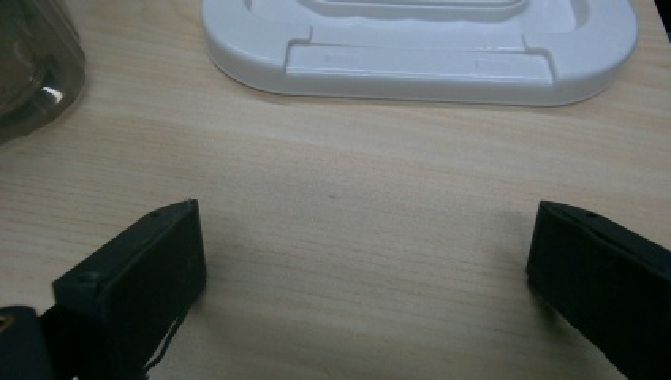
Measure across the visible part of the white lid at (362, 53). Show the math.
Real size ≈ 15.2 cm
Edges: (209, 53), (630, 53)
Size in the image = 630 - 209 = 421 px
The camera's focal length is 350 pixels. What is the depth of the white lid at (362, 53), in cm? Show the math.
Distance from the camera = focal length × real size / size in the image = 350 × 15.2 / 421 = 12.6 cm
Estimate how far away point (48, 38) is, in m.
0.136
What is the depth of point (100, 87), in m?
0.131
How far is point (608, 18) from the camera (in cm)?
12.9
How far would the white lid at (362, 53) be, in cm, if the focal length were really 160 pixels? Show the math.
Distance from the camera = focal length × real size / size in the image = 160 × 15.2 / 421 = 5.8 cm
